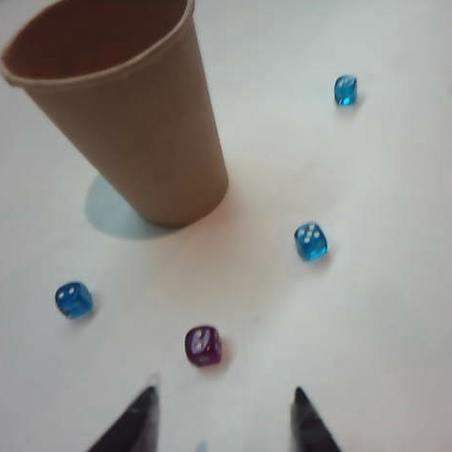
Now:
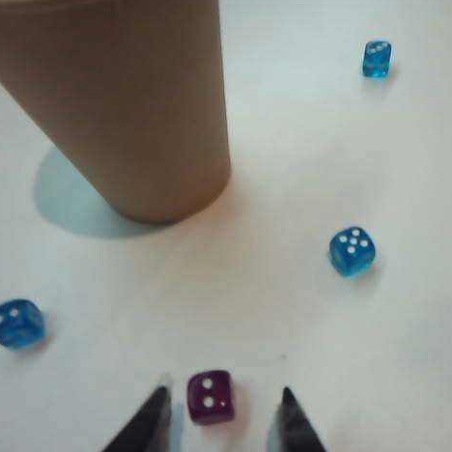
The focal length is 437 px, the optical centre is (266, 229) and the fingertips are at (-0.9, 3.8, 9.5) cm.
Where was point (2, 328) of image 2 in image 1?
[63, 302]
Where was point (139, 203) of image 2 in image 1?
[158, 210]
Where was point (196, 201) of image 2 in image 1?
[200, 207]
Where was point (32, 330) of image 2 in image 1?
[84, 304]
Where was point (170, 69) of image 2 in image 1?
[167, 116]
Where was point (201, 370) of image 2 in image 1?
[196, 325]
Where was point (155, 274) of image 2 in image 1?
[170, 264]
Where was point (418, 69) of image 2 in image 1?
[381, 96]
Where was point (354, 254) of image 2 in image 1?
[310, 243]
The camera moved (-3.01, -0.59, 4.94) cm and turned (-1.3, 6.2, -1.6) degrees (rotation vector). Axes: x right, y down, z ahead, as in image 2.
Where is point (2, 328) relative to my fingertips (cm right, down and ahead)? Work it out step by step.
Match in image 1: (63, 302)
Lens distortion: small
Without the rotation = (63, 302) rotated by (1.3, -6.2, 1.6) degrees = (1, 289)
Parallax in y = 289 - 328 = -39 px
Pixels from centre = 289 - 229 = 60 px
Depth = (focal length × move down - pixels from centre × move ahead) / parallax = (437 × (-0.59) - 60 × 4.94) / (-39) = (-257.83 - 296.4) / (-39) = -554.23 / (-39) = 14.2 cm
Right of the camera = (x - centre x) × depth / focal length = (2 - 266) × 14.2 / 437 = -8.6 cm
Down from the camera = (y - centre y) × depth / focal length = (328 - 229) × 14.2 / 437 = 3.2 cm
Offset = (right, down, depth) - fingertips = (-8.6, 3.2, 14.2) - (-0.9, 3.8, 9.5) = (-7.7, -0.6, 4.7) cm
Between the fingers? no
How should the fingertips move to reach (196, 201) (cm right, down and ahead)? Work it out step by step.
Match in image 1: (200, 207)
Lens distortion: small
Without the rotation = (200, 207) rotated by (1.3, -6.2, 1.6) degrees = (151, 194)
Parallax in x = 151 - 196 = -45 px
Pixels from centre = 151 - 266 = -115 px
Depth = (focal length × move right - pixels from centre × move ahead) / parallax = (437 × (-3.01) - (-115) × 4.94) / (-45) = (-1315.37 - (-568.1)) / (-45) = -747.27 / (-45) = 16.6 cm
Right of the camera = (x - centre x) × depth / focal length = (196 - 266) × 16.6 / 437 = -2.7 cm
Down from the camera = (y - centre y) × depth / focal length = (201 - 229) × 16.6 / 437 = -1.1 cm
Offset = (right, down, depth) - fingertips = (-2.7, -1.1, 16.6) - (-0.9, 3.8, 9.5) = (-1.8, -4.9, 7.1) cm
Between the fingers? no
